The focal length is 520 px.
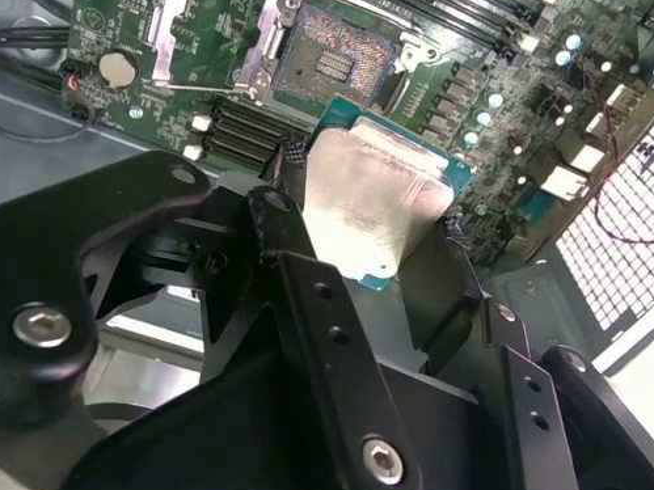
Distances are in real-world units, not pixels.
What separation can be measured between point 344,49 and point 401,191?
0.17m

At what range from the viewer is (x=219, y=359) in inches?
3.92

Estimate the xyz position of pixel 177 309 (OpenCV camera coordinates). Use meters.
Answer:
(-0.064, 0.028, 0.224)

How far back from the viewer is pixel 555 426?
0.08 m

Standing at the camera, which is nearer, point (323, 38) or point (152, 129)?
point (323, 38)

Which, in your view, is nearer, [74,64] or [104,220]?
[104,220]

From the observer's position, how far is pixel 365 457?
0.201 ft

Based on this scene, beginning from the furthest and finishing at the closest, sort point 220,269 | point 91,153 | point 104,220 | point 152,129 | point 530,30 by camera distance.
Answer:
point 152,129 > point 91,153 > point 530,30 > point 220,269 > point 104,220

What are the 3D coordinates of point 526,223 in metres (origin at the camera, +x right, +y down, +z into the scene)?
(0.133, -0.014, 0.346)

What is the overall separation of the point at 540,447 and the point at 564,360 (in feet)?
0.12

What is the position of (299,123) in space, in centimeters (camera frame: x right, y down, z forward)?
(-1.7, -7.3, 31.4)

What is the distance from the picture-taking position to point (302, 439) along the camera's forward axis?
0.223ft

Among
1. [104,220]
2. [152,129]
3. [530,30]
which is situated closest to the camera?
[104,220]

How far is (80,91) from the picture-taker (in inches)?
11.96

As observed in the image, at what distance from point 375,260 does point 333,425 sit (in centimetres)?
9.4

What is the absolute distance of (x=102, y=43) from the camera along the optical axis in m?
0.29

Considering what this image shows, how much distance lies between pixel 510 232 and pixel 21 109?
1.010 feet

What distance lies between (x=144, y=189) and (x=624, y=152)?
0.908 ft

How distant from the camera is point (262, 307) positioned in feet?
0.29

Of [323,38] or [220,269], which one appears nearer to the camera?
[220,269]

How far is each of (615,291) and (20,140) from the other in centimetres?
32.2

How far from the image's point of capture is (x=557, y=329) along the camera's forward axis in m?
0.27

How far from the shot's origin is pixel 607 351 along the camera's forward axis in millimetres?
237
